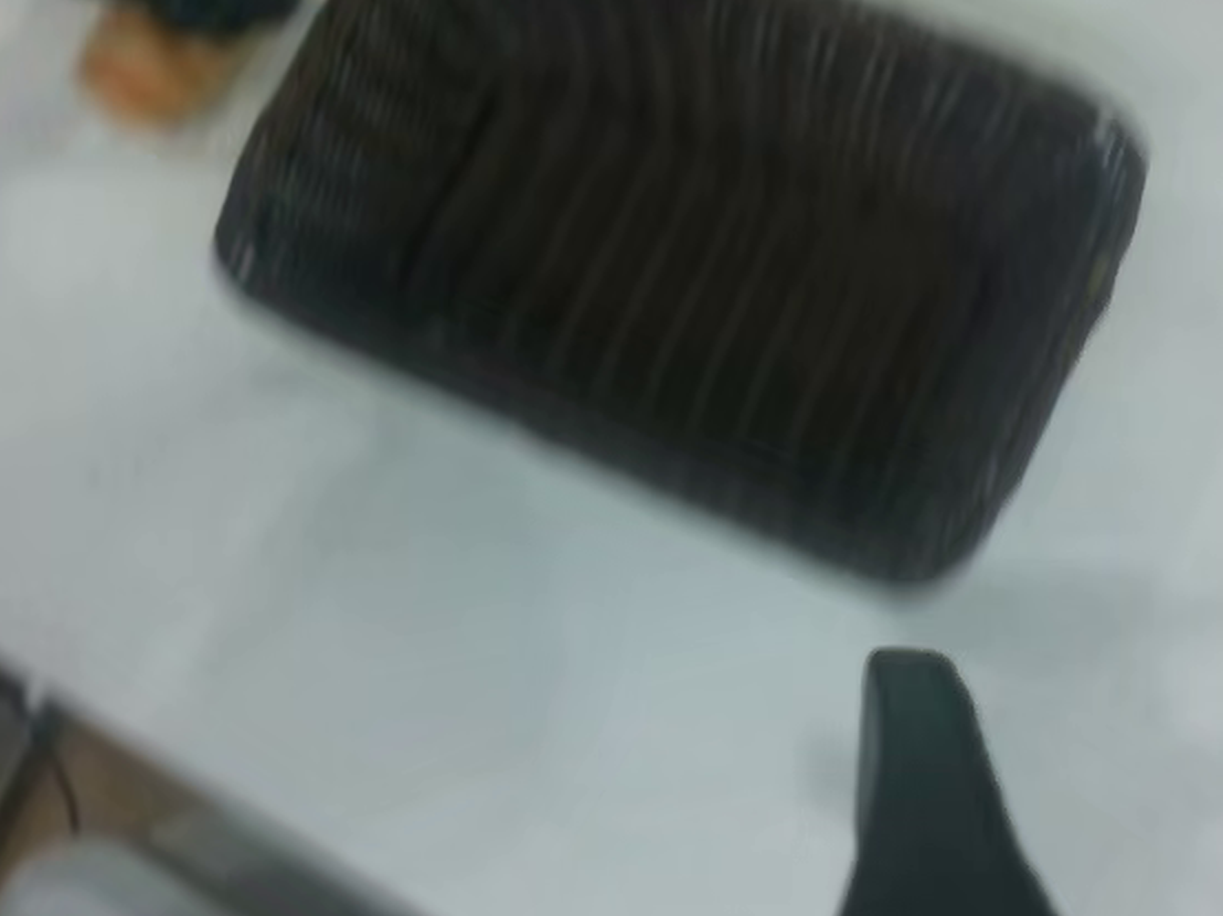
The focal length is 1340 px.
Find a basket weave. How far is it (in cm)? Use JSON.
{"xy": [775, 248], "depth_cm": 56.1}
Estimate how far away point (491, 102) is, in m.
0.593
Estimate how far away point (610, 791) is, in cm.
54.0
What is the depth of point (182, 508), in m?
0.588
